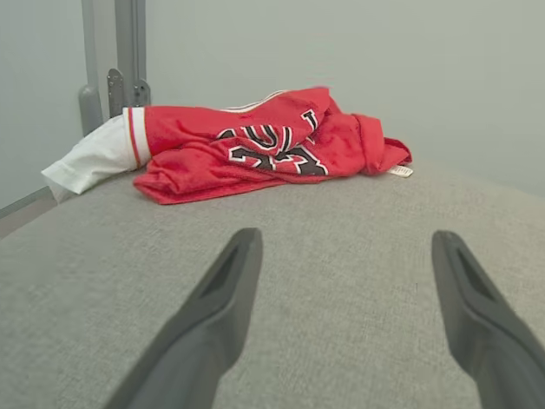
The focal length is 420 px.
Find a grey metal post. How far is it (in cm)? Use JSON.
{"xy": [121, 18], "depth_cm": 82.8}
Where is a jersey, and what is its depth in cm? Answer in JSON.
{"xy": [246, 144], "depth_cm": 39.4}
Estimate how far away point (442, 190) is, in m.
0.46
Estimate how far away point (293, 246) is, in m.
0.33
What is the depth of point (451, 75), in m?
0.77
